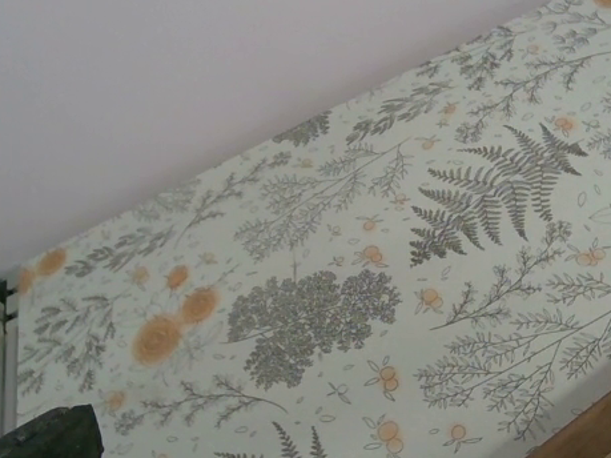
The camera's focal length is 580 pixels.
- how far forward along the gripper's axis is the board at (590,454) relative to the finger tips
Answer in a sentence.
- It's 146 millimeters.
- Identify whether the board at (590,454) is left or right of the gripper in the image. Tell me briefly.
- Right!
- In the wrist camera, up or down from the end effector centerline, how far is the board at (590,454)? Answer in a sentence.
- That's 157 millimeters down, gripper frame.
